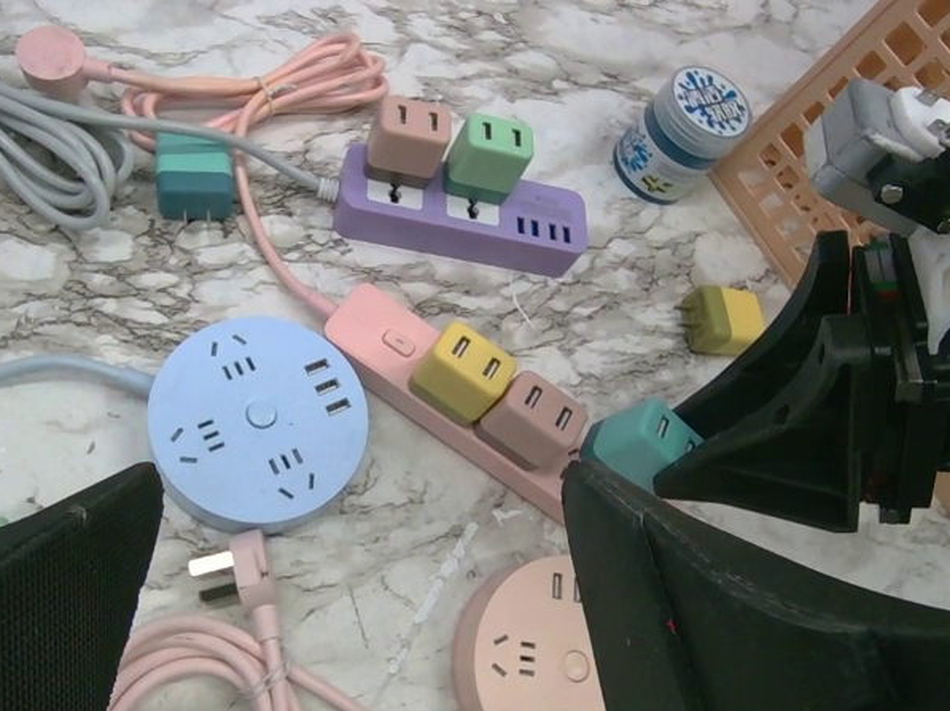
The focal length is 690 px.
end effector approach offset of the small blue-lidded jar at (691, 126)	336 mm
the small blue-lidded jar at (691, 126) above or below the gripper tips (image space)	Above
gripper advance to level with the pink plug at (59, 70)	293 mm
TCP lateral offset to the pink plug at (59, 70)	Left: 174 mm
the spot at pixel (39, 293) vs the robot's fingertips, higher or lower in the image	Higher
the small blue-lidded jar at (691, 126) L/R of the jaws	Right
